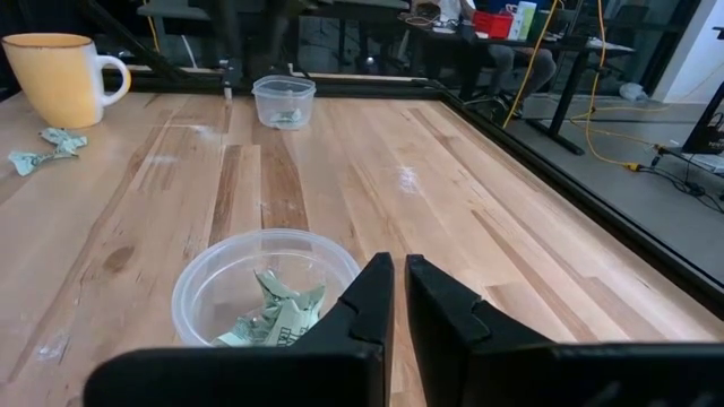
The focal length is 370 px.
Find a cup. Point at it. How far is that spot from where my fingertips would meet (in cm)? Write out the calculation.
Where the fingertips would meet: pixel (402, 267), depth ≈ 10.9 cm
Cup: pixel (57, 61), depth ≈ 42.4 cm
Forward = object depth − fingertip depth = 42.4 − 10.9 = 31.5 cm
Right of the fingertips ≈ -37.1 cm
Down from the fingertips ≈ -18.5 cm
Total distance = √(forward² + right² + down²) = √(31.5² + (-37.1)² + (-18.5)²) = 52.1 cm
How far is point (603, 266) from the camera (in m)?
0.349
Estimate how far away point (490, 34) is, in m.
2.208
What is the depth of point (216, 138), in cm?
50.0
